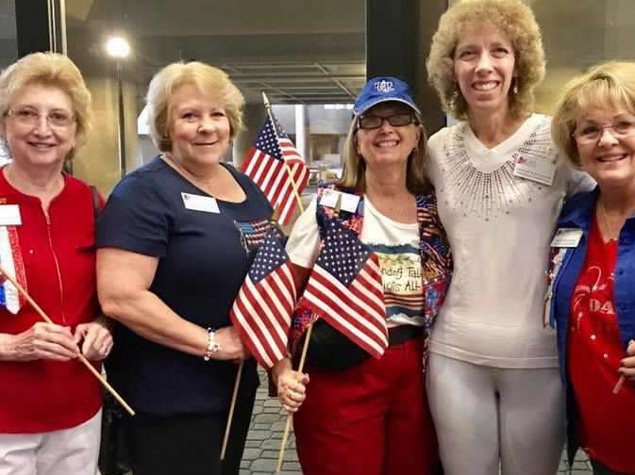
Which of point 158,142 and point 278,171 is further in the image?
point 278,171

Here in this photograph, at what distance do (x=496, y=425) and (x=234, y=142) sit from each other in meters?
1.06

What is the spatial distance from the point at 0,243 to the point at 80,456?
0.56m

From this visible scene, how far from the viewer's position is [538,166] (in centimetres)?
178

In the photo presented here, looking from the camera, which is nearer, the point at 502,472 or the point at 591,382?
the point at 591,382

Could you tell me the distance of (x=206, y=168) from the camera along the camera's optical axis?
5.91 feet

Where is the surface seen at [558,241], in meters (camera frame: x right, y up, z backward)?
(0.58, -0.01, -1.65)

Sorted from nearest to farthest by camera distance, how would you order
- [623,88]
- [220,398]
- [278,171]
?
[623,88], [220,398], [278,171]

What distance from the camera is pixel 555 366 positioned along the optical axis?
1754 mm

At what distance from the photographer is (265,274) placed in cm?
170

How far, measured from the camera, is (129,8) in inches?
106

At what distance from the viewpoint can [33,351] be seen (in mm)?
1613

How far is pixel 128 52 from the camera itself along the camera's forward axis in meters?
2.68

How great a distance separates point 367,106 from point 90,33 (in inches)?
50.4

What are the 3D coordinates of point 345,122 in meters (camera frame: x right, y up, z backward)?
(0.10, 0.40, -2.45)

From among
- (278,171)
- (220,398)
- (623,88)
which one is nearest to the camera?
(623,88)

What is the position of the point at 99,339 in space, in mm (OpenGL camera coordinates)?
(-517, -244, -1679)

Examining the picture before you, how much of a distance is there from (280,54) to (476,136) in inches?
42.0

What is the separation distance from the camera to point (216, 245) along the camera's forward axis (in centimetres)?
170

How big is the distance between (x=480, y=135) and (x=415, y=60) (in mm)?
551

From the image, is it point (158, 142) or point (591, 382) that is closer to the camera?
point (591, 382)

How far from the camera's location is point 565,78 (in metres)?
2.69

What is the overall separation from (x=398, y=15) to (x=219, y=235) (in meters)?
1.06
